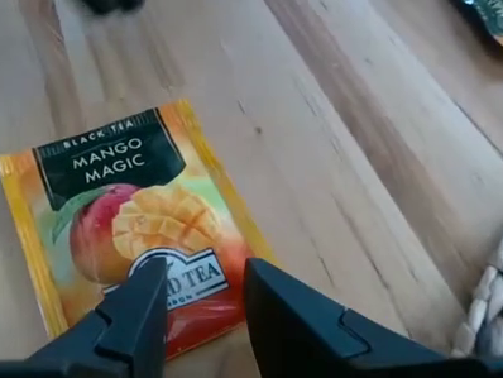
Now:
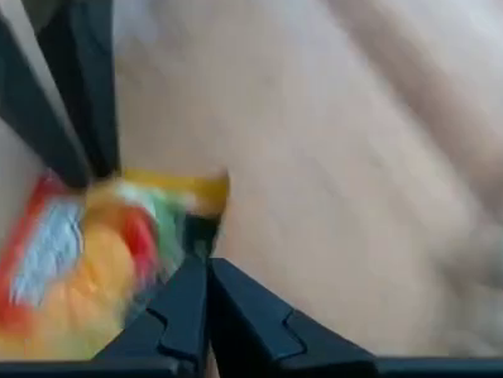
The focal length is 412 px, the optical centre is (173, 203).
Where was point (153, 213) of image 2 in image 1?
moved
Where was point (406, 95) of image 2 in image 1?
[379, 159]
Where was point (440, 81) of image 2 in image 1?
[408, 152]
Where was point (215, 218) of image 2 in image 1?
moved
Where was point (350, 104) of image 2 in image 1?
[330, 159]
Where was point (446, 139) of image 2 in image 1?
[413, 204]
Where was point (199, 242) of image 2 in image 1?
moved
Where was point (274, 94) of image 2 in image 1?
[260, 138]
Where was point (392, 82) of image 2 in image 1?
[367, 146]
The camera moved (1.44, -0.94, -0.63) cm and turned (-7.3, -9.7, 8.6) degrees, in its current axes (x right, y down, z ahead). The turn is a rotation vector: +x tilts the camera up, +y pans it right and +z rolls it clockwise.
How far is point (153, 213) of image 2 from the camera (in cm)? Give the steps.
Same point in image 1: it moved, so can't triangulate
Depth by eye: about 12.9 cm
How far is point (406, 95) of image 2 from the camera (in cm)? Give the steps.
Same point in image 1: (379, 159)
Lens distortion: small
With the camera's turn undone = (379, 159) rotated by (7.3, 9.7, -8.6) degrees = (468, 56)
Shift in x = 468 - 406 = 62 px
Pixels from centre = 468 - 173 = 295 px
Depth = (focal length * move right - pixels from centre * move ahead) / shift = (412 * 1.44 - 295 * (-0.63)) / 62 = (593.28 - (-185.85)) / 62 = 779.13 / 62 = 12.6 cm
